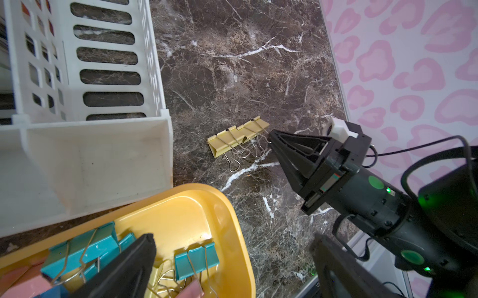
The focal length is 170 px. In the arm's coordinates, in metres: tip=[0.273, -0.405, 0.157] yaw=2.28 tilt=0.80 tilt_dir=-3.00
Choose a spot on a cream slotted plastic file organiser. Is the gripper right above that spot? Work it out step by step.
Cream slotted plastic file organiser: pixel (78, 168)
Where the gripper would land: (182, 209)
Gap right in the image ~ -0.103 m
Gap up in the image ~ 0.045 m
Image right, in the arm's axes = (cos(yaw), sin(yaw)) = (cos(2.28), sin(2.28)) = (-0.651, 0.759)
Image up, in the arm's axes = (-sin(yaw), cos(yaw)) = (-0.759, -0.651)
Move = gap right * image right + gap up * image up = -0.103 * (-0.651, 0.759) + 0.045 * (-0.759, -0.651) = (0.033, -0.107) m
New position = tip + move = (0.273, -0.405) + (0.033, -0.107) = (0.306, -0.512) m
Distance to move = sqrt(0.033**2 + (-0.107)**2) = 0.112 m
Lined up (within 0.02 m)? 0.112 >= 0.02, so no
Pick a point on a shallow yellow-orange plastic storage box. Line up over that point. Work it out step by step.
Shallow yellow-orange plastic storage box: pixel (188, 215)
Where the gripper would land: (182, 209)
Gap right in the image ~ 0.008 m
Gap up in the image ~ -0.009 m
Image right, in the arm's axes = (cos(yaw), sin(yaw)) = (cos(2.28), sin(2.28)) = (-0.651, 0.759)
Image up, in the arm's axes = (-sin(yaw), cos(yaw)) = (-0.759, -0.651)
Move = gap right * image right + gap up * image up = 0.008 * (-0.651, 0.759) + (-0.009) * (-0.759, -0.651) = (0.002, 0.012) m
New position = tip + move = (0.273, -0.405) + (0.002, 0.012) = (0.275, -0.393) m
Distance to move = sqrt(0.002**2 + 0.012**2) = 0.012 m
Lined up already (within 0.02 m)? 0.012 < 0.02, so yes
